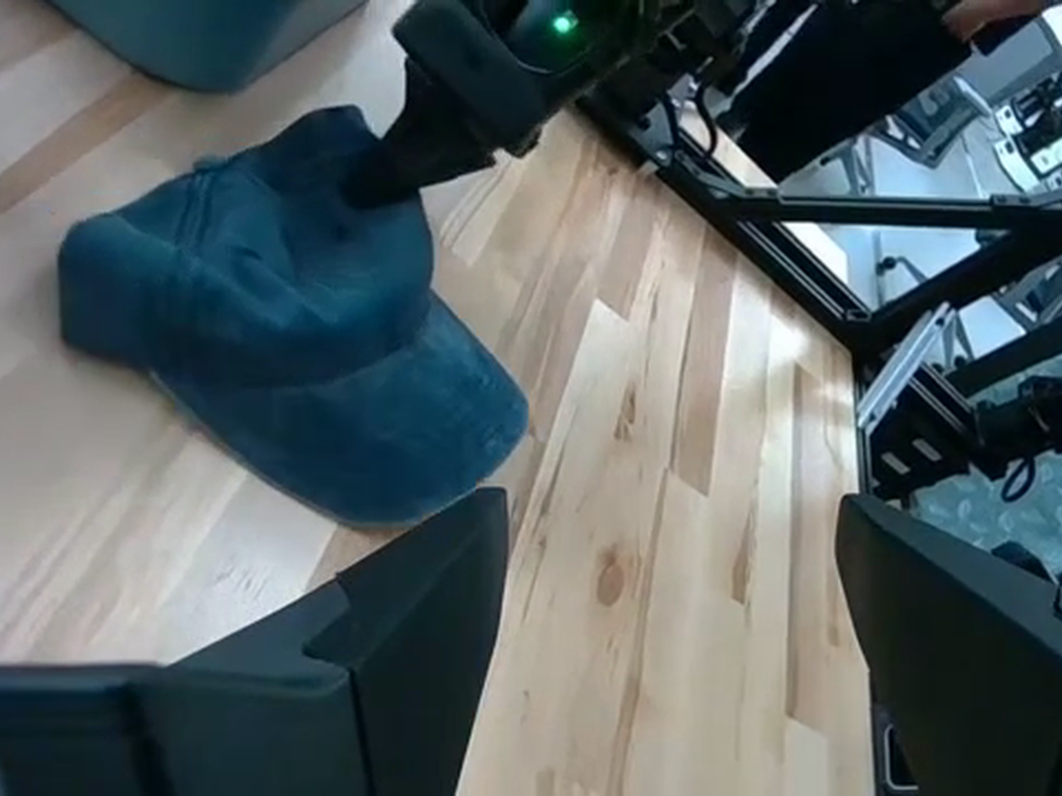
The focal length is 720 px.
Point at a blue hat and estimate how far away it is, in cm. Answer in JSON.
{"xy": [246, 288], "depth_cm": 29.5}
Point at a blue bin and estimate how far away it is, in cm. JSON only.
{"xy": [202, 43], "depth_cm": 34.6}
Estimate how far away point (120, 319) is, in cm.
28.7
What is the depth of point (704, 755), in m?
0.408
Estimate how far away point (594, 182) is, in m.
0.599
